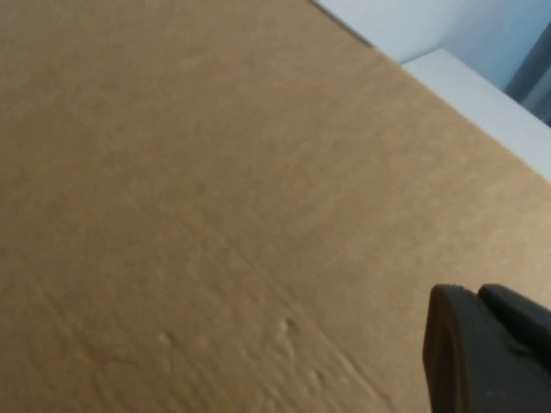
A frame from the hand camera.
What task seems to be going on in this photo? No clear task is visible; the camera is just close to a mostly bare surface.
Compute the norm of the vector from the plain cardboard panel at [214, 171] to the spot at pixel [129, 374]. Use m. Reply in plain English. I get 0.070 meters.
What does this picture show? A plain brown surface with small marks and faint lines fills most of the view, with pale and bluish areas at the upper right and a dark gripper part at the lower right.
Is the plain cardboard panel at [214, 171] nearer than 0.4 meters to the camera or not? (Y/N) Y
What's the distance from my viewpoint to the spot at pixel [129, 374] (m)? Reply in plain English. The camera is 0.124 meters from the spot at pixel [129, 374].
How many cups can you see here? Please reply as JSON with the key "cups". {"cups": 0}
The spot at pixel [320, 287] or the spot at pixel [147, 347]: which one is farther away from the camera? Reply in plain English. The spot at pixel [320, 287].
